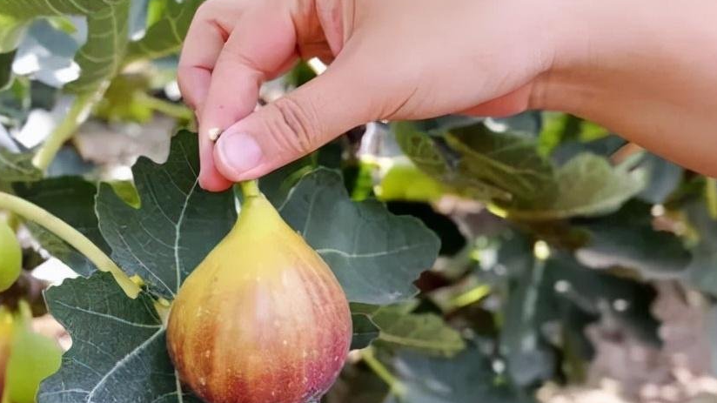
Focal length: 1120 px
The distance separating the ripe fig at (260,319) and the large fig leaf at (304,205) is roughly 9.0cm.
